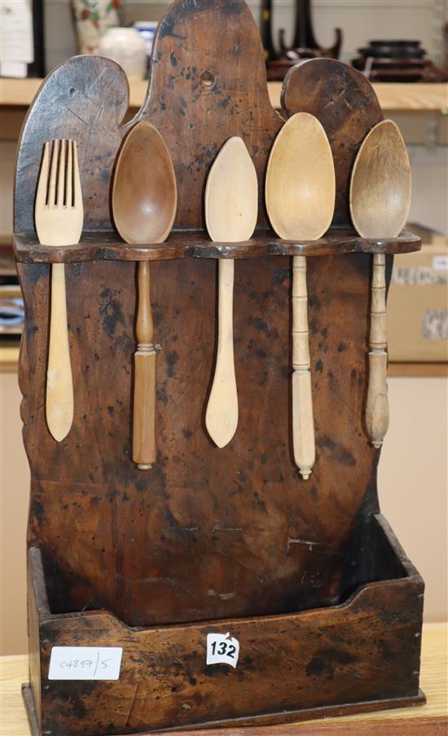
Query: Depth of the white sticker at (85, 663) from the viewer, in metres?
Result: around 1.034m
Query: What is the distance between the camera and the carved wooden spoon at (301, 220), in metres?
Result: around 1.119m
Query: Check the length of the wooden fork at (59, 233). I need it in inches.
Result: around 9.0in
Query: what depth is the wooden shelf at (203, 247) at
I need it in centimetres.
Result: around 107.8cm
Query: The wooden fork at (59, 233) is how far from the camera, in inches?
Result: around 41.8in
